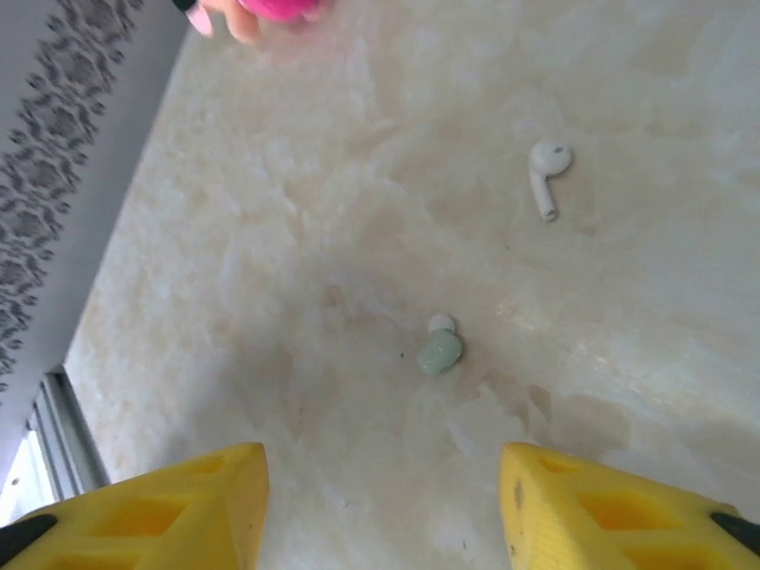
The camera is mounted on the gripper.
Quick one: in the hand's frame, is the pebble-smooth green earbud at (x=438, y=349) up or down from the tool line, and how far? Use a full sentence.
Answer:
In the gripper frame, the vertical correction needed to align with the pebble-smooth green earbud at (x=438, y=349) is 4.4 centimeters down.
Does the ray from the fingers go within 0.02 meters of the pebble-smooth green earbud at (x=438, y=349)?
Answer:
No
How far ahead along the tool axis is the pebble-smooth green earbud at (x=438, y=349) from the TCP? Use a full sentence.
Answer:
The pebble-smooth green earbud at (x=438, y=349) lies ahead of the gripper tips, along the gripper axis, by 10.5 centimeters.
